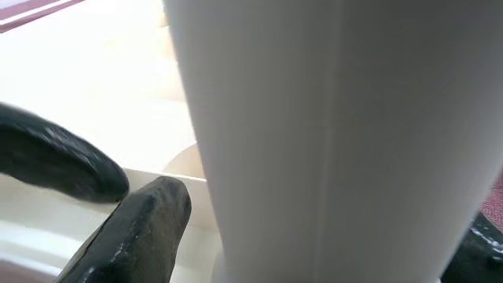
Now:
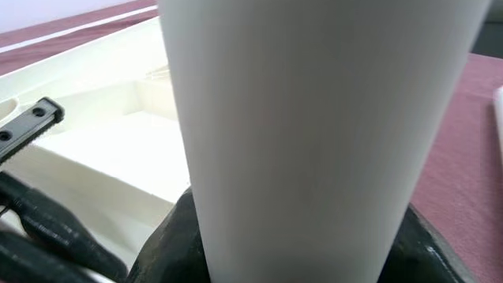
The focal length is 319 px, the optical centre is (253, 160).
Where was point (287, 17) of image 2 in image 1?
out of view
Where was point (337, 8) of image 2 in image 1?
out of view
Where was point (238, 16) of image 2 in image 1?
out of view
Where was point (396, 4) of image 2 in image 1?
out of view
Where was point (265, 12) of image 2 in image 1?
out of view
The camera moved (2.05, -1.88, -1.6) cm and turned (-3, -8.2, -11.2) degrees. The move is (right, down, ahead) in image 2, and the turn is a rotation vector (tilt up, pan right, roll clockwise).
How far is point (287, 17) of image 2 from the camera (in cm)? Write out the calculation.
Same point in image 1: out of view, so can't triangulate
Estimated depth ≈ 3.9 cm
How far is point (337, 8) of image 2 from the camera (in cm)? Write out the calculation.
Same point in image 1: out of view, so can't triangulate
Estimated depth ≈ 3.8 cm
